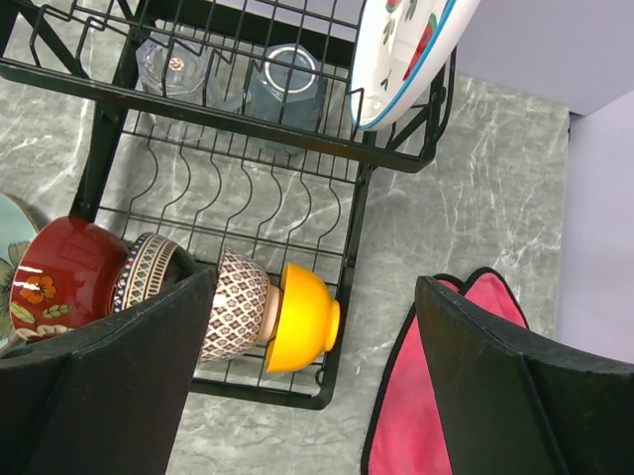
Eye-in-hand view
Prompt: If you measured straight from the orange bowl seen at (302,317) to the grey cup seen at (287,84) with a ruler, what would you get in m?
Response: 0.196 meters

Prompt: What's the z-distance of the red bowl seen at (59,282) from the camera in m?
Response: 0.312 meters

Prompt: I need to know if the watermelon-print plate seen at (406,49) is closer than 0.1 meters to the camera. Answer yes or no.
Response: no

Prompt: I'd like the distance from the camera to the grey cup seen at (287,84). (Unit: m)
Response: 0.282 meters

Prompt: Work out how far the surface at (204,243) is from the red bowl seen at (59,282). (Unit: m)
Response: 0.156 meters

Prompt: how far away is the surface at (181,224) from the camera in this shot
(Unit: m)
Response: 0.434 meters

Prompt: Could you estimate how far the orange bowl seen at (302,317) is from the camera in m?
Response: 0.352 meters

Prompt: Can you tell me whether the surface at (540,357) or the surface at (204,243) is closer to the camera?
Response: the surface at (540,357)

